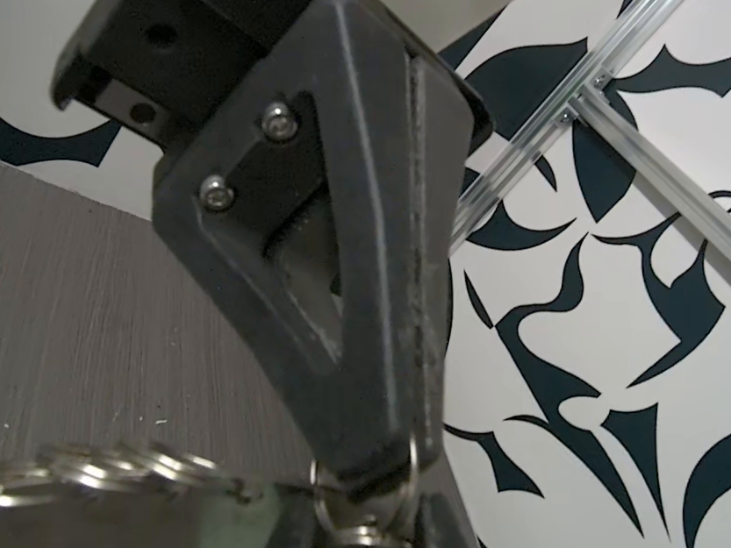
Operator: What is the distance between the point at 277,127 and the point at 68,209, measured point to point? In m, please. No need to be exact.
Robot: ~0.58 metres
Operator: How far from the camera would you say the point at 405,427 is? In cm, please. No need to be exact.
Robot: ~9 centimetres
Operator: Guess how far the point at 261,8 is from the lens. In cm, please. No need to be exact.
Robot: ~11 centimetres
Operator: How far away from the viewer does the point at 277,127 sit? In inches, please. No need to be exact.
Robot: ~4 inches
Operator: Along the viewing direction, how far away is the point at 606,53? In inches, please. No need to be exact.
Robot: ~29 inches
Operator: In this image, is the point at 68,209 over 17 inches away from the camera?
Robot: Yes
